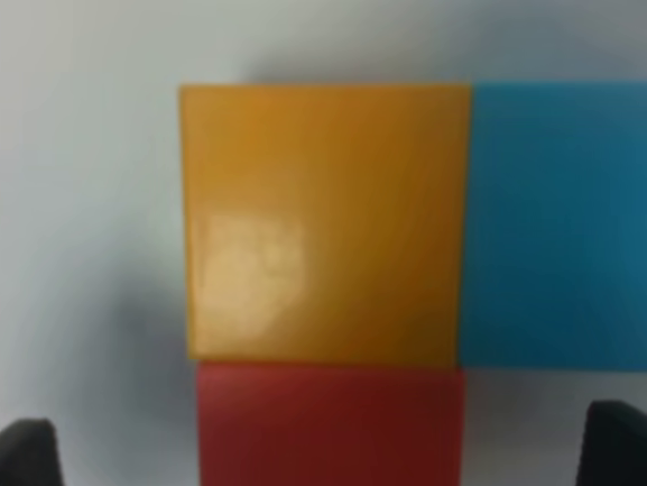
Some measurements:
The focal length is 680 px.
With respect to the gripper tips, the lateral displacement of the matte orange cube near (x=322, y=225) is 0.002 m right.
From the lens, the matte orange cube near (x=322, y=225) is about 0.103 m away.
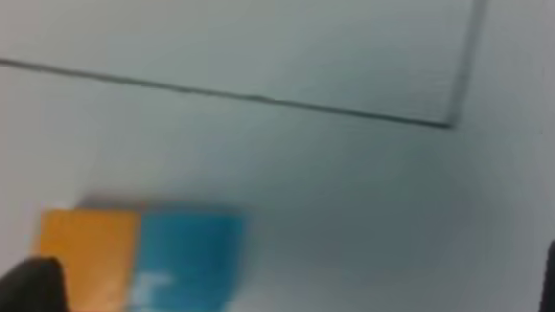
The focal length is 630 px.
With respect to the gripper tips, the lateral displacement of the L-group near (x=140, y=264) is 0.053 m left.
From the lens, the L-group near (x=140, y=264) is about 0.254 m away.
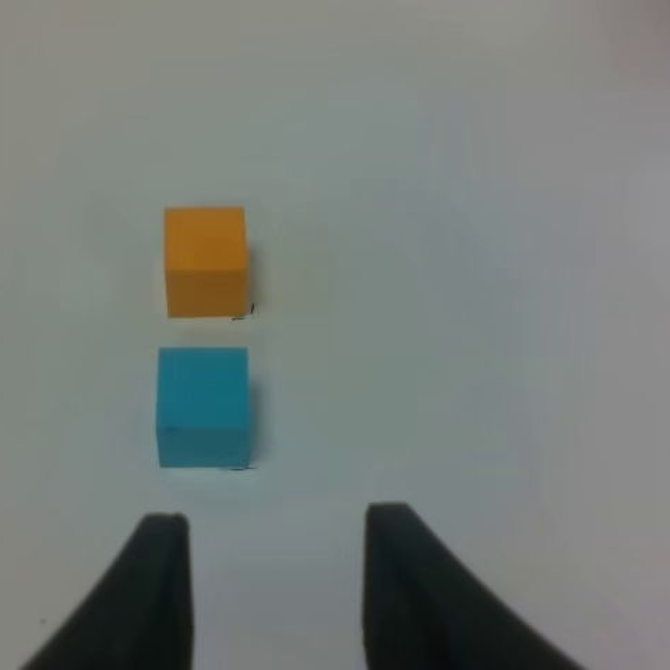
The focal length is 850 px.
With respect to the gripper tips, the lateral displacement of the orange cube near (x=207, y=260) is 0.010 m left.
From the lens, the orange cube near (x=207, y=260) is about 0.411 m away.
